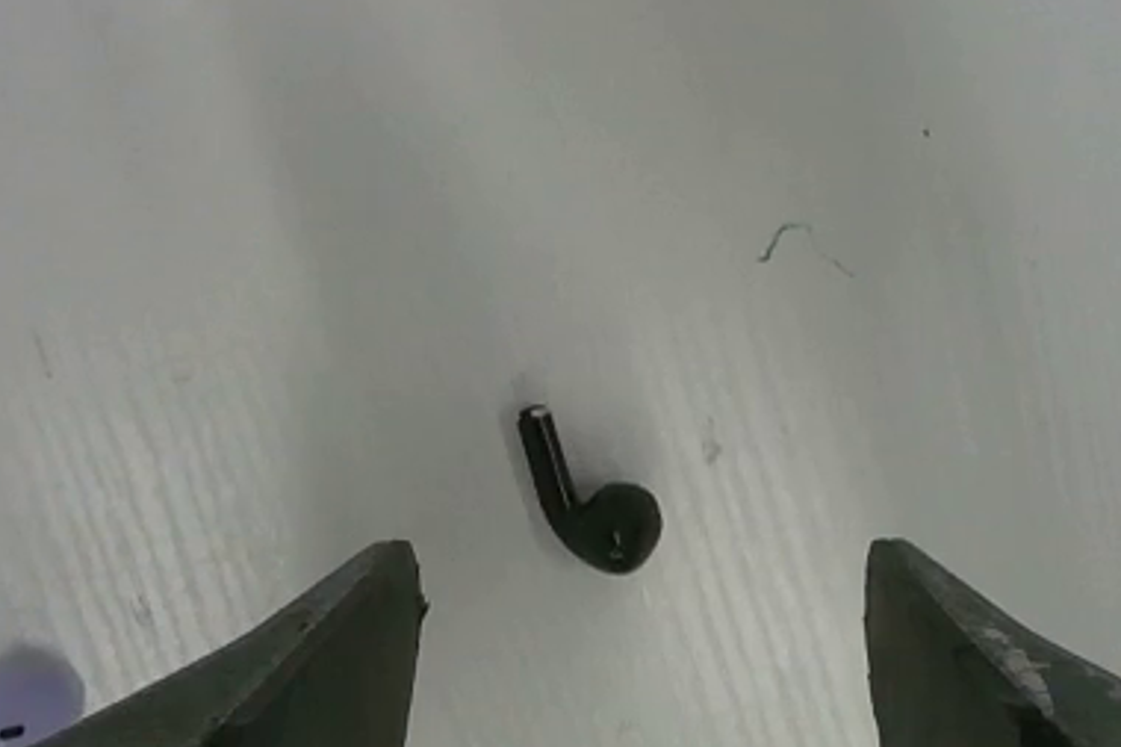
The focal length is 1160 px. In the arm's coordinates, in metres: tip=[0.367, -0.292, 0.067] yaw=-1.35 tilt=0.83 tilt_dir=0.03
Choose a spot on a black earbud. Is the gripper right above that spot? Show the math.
Black earbud: pixel (615, 529)
Spot straight below the gripper: (580, 511)
Offset right in the picture ≈ 0.006 m
Offset up in the picture ≈ -0.003 m
Picture right, in the arm's axes = (cos(yaw), sin(yaw)) = (cos(-1.35), sin(-1.35)) = (0.219, -0.976)
Picture up, in the arm's axes = (-sin(yaw), cos(yaw)) = (0.976, 0.219)
Move = offset right × picture right + offset up × picture up = 0.006 × (0.219, -0.976) + (-0.003) × (0.976, 0.219) = (-0.002, -0.007) m
Goal = tip + move = (0.367, -0.292) + (-0.002, -0.007) = (0.365, -0.299) m
Distance to move = √((-0.002)² + (-0.007)²) = 0.007 m
Lined up (within 0.02 m)? 0.007 < 0.02, so yes
